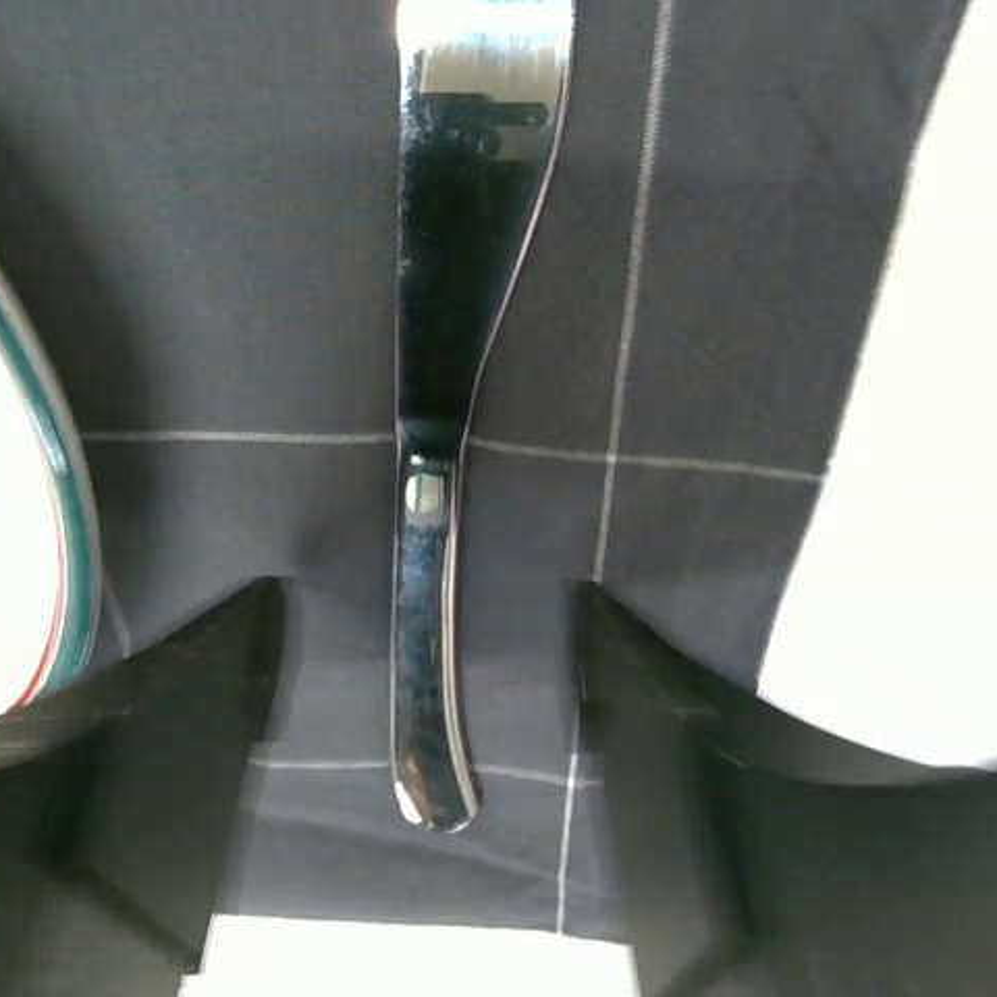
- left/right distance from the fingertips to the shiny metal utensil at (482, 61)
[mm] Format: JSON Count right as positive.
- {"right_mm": 9}
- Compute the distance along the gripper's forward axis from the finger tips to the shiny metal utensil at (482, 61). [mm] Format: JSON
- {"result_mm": 30}
